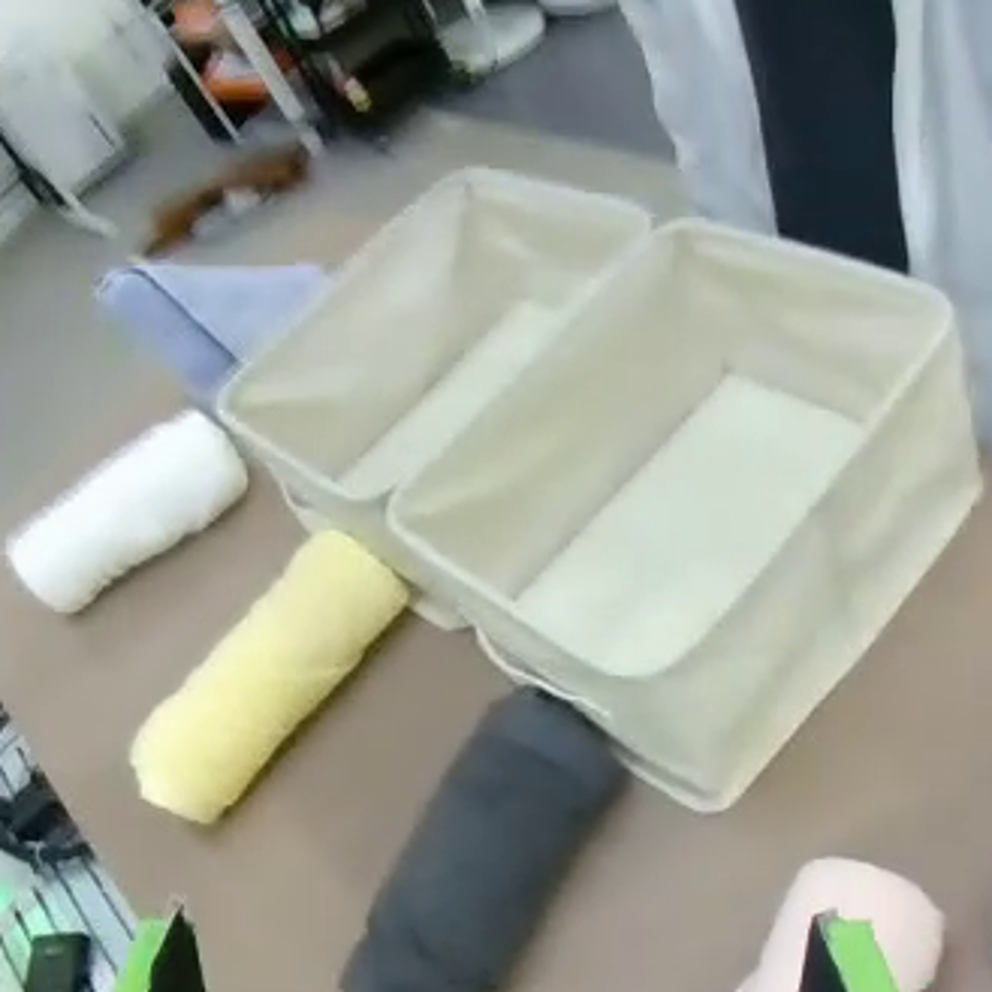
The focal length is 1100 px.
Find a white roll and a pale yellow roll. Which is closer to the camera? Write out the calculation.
White roll: at (161, 489), depth ~ 87.2 cm
Pale yellow roll: at (309, 631), depth ~ 70.6 cm
Depths: 70.6 < 87.2
Closer: pale yellow roll
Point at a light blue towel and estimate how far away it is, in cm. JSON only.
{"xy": [203, 318], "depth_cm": 91.4}
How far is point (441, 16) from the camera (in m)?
3.08
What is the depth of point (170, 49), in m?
3.27
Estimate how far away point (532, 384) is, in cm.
64.8
